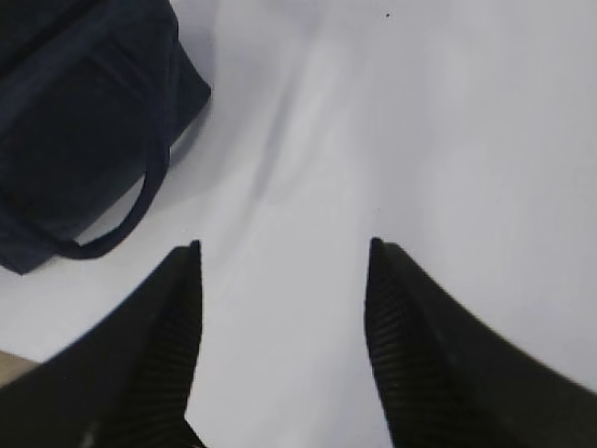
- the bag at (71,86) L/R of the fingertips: Left.
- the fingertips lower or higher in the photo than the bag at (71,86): Lower.
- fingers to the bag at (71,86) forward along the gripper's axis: 9.1 inches.
